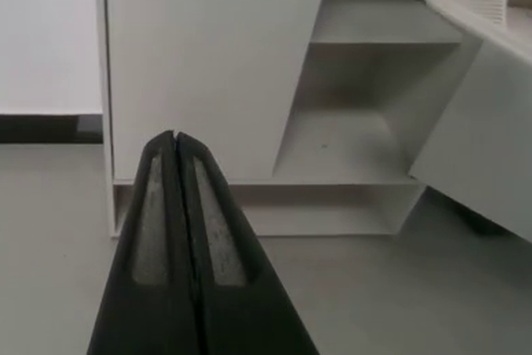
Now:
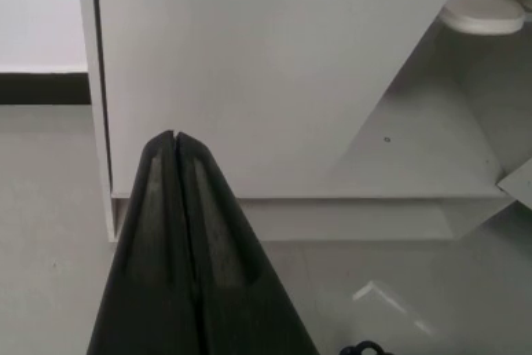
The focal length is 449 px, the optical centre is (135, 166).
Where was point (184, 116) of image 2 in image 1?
[167, 106]
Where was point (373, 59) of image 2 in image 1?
[285, 60]
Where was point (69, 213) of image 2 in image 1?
[79, 218]
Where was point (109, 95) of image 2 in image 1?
[116, 89]
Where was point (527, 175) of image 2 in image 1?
[419, 157]
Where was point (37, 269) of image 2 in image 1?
[54, 257]
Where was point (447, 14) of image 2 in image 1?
[325, 30]
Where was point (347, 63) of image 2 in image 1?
[269, 64]
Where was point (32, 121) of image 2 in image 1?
[48, 153]
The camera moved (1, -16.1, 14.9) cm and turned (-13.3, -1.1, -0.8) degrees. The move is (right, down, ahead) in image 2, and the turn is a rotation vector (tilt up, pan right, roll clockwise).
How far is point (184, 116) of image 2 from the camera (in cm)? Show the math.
In image 1: (167, 106)
Lens distortion: small
Corrected for the turn = (167, 106) rotated by (13.3, 1.1, 0.8) degrees = (180, -5)
Shift in y = -5 - 116 = -121 px
Pixels from centre = -5 - 166 = -171 px
Depth = (focal length * move down - pixels from centre * move ahead) / shift = (449 * (-16.1) - (-171) * 14.9) / (-121) = (-7228.9 - (-2547.9)) / (-121) = -4681 / (-121) = 38.7 cm
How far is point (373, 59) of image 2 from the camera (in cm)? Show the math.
In image 1: (285, 60)
Lens distortion: small
Corrected for the turn = (285, 60) rotated by (13.3, 1.1, 0.8) degrees = (311, -57)
Shift in y = -57 - 59 = -116 px
Pixels from centre = -57 - 166 = -223 px
Depth = (focal length * move down - pixels from centre * move ahead) / shift = (449 * (-16.1) - (-223) * 14.9) / (-116) = (-7228.9 - (-3322.7)) / (-116) = -3906.2 / (-116) = 33.7 cm
